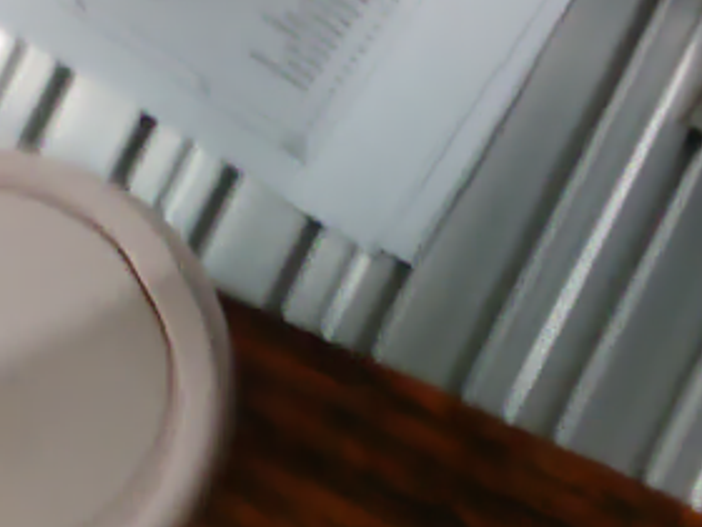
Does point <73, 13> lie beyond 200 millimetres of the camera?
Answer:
yes
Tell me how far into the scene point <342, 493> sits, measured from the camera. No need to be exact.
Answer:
440 millimetres
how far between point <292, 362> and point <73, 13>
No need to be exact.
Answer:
163 millimetres
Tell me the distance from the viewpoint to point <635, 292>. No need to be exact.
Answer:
459 millimetres
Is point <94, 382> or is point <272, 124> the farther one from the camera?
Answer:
point <272, 124>
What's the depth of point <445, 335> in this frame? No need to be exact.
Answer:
450 millimetres
